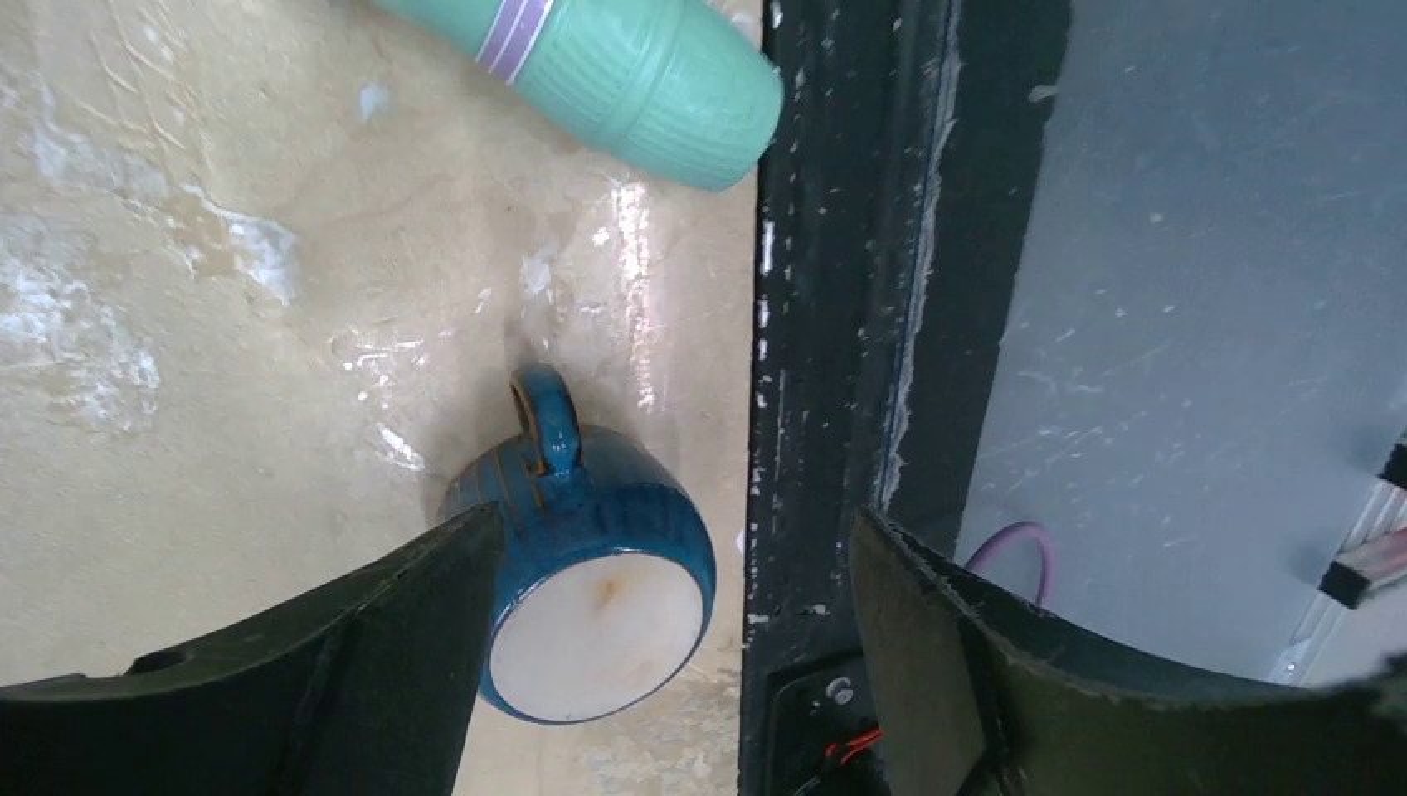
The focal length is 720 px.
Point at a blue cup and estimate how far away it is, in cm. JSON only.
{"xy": [608, 576], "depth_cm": 19.2}
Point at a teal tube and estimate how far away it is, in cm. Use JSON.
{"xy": [637, 70], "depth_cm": 15.7}
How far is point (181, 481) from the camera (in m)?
0.197
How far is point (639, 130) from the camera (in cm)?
16.7
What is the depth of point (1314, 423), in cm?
43.3
